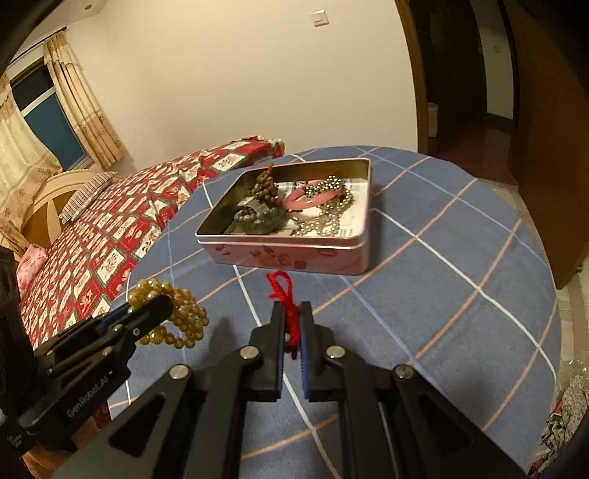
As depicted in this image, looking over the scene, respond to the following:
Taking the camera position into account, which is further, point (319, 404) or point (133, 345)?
point (319, 404)

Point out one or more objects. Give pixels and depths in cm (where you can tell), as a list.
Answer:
- red cord [283, 291]
- open tin [294, 252]: 21.3 cm
- round table [460, 258]: 17.4 cm
- pink bangle [311, 195]

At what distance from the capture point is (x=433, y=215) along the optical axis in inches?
8.62

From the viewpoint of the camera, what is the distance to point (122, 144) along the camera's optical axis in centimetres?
161.8

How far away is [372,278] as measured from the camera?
0.201 metres

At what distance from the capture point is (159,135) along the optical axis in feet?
5.968

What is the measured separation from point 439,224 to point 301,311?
19.8 cm

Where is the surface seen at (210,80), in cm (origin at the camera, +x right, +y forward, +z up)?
(-56.6, 122.4, 125.2)

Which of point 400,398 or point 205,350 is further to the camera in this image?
point 205,350

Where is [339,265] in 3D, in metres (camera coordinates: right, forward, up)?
(0.048, 0.204, -0.012)

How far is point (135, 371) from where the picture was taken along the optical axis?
191 mm

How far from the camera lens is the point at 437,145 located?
4.605ft

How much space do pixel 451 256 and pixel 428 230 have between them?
4.2 centimetres

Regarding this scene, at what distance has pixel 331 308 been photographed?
19.4 cm

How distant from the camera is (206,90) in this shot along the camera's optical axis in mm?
1307

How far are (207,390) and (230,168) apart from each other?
51.9 centimetres

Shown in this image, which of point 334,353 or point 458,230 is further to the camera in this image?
point 458,230

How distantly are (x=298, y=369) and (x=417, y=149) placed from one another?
4.787 feet
